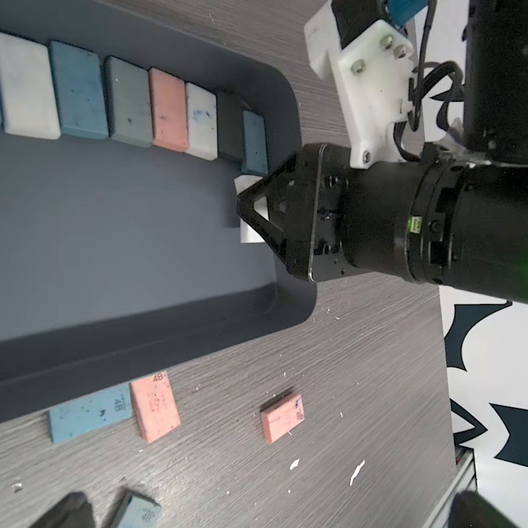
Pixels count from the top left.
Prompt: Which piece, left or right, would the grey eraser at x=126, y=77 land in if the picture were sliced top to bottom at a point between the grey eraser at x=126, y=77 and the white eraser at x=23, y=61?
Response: right

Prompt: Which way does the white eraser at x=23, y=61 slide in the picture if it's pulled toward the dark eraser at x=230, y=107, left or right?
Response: right

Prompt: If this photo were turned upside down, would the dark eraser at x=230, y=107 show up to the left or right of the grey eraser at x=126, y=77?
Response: left

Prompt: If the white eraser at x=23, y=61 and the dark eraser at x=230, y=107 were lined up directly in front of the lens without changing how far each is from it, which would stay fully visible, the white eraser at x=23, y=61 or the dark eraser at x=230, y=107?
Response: the white eraser

